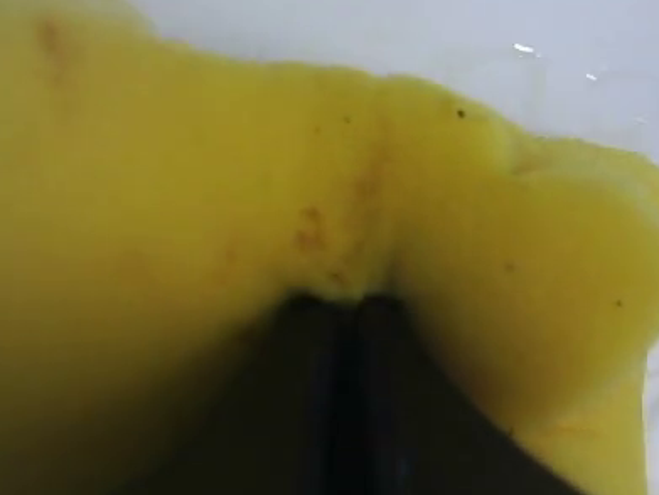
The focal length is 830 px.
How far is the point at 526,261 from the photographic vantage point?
124mm

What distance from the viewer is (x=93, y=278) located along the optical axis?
117 millimetres

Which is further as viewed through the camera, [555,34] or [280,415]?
[555,34]

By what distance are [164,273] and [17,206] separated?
0.072 feet

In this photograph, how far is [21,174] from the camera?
0.116 metres

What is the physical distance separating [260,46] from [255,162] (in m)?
0.041

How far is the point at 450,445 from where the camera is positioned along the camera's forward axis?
3.12 inches

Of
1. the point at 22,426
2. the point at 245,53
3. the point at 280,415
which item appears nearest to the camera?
the point at 280,415

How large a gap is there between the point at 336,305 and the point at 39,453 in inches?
1.77

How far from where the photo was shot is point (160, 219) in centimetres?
11.9

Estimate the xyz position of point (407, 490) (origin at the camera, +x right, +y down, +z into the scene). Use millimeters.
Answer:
(6, 20, 70)

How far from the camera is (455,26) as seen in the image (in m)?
0.157

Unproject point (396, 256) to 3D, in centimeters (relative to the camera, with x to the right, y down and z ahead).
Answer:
(1.0, 0.1, 12.5)

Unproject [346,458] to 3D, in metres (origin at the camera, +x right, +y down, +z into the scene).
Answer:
(0.002, 0.027, 0.112)

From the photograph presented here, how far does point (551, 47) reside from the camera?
157 millimetres

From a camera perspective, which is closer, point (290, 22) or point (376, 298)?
point (376, 298)

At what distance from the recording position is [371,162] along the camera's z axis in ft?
0.413

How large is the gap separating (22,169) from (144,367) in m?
0.033

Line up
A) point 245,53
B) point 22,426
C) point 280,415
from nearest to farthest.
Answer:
point 280,415 → point 22,426 → point 245,53

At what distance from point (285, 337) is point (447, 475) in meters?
0.035

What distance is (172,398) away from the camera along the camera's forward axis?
0.397ft

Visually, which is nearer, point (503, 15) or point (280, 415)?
point (280, 415)

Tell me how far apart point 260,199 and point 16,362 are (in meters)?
0.040
